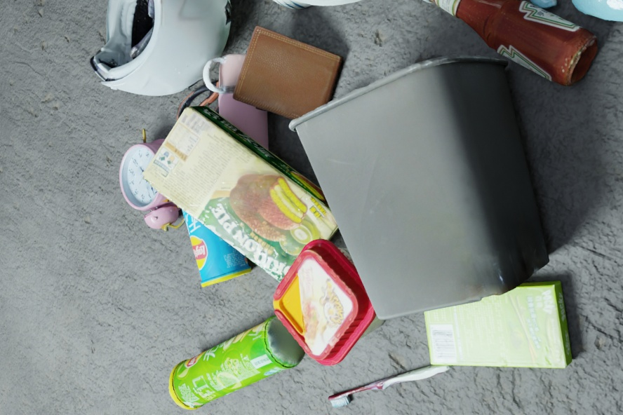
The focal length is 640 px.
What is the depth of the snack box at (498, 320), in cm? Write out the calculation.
Opposite edges: (427, 340), (566, 323)
Real size parallel to the image plane ≈ 15.3 cm
Apparent size = √((566 − 427)² + (340 − 323)²) = 140 px
Distance = focal length × real size / apparent size = 640 × 15.3 / 140 = 69.9 cm
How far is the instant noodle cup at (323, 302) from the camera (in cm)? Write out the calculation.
Opposite edges: (289, 268), (359, 338)
Real size parallel to the image plane ≈ 11.6 cm
Apparent size = √((359 − 289)² + (338 − 268)²) = 99 px
Distance = focal length × real size / apparent size = 640 × 11.6 / 99 = 75.0 cm
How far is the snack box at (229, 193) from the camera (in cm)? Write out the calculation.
Opposite edges: (175, 122), (330, 238)
Real size parallel to the image plane ≈ 24.3 cm
Apparent size = √((330 − 175)² + (238 − 122)²) = 194 px
Distance = focal length × real size / apparent size = 640 × 24.3 / 194 = 80.2 cm
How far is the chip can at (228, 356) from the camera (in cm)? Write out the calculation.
Opposite edges: (171, 397), (292, 337)
Real size parallel to the image plane ≈ 18.6 cm
Apparent size = √((292 − 171)² + (397 − 337)²) = 135 px
Distance = focal length × real size / apparent size = 640 × 18.6 / 135 = 88.2 cm
